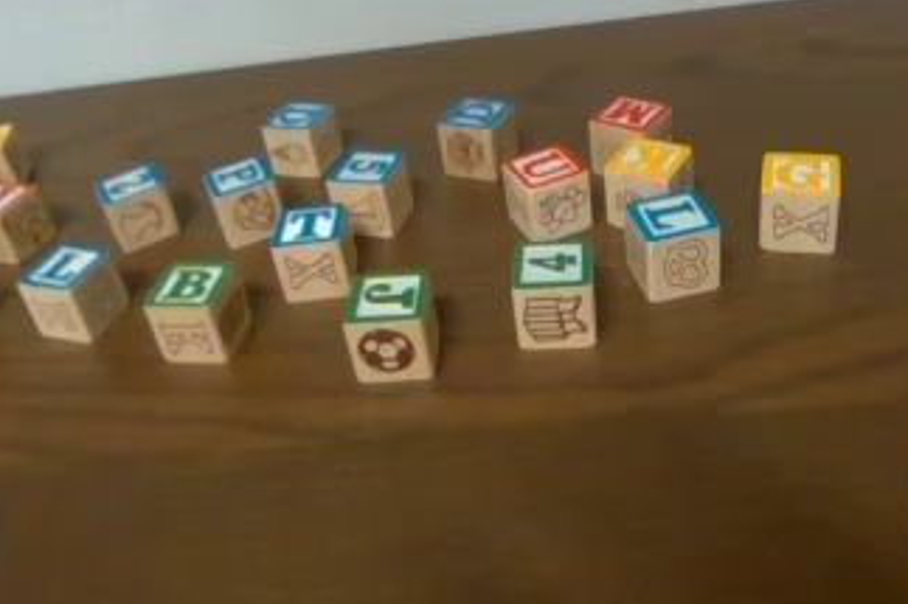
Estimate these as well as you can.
**Question:** Is the pale block near (299,130) nearer the camera than the cube near (676,228), or is it the reverse? Reply in plain English.
**Answer:** The cube sits closer.

**Question:** Hey, how wide's the pale block near (299,130)? Reply in plain English.
**Answer:** Probably around 0.039 metres.

**Question:** How far should the jaws open to grab the cube near (676,228)? Reply in plain English.
**Answer:** That'd be about 0.037 metres.

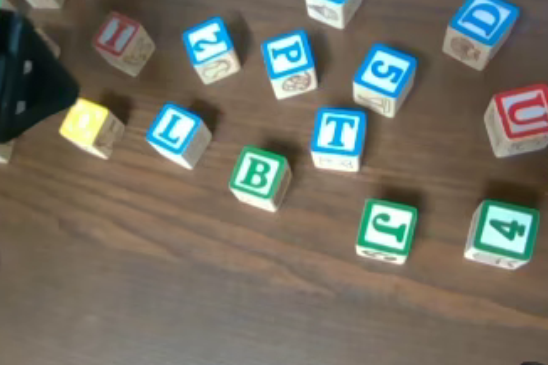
**Question:** Hey, how wide's the green-edged block near (259,180)? Reply in plain English.
**Answer:** Probably around 0.037 metres.

